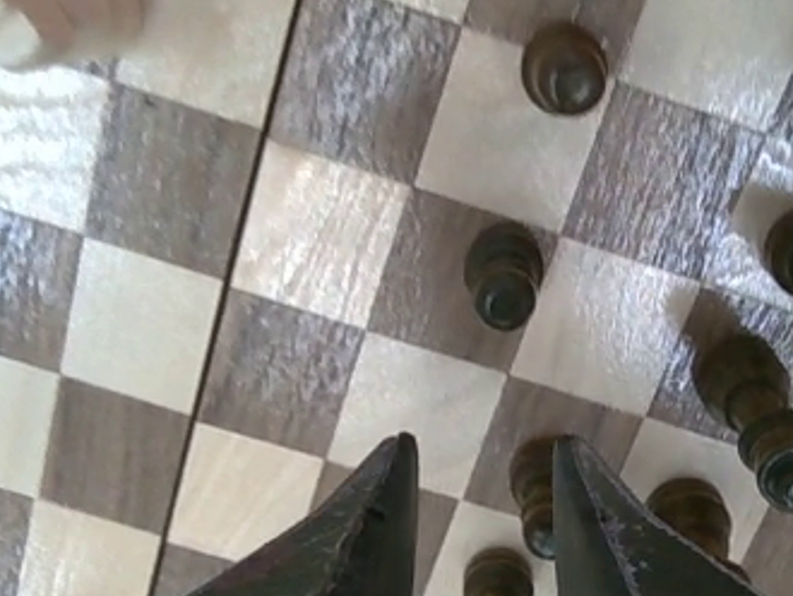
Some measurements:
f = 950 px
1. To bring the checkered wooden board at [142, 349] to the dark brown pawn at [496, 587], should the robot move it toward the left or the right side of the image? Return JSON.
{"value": "right"}
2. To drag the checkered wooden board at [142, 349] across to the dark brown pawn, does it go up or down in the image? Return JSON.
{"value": "down"}
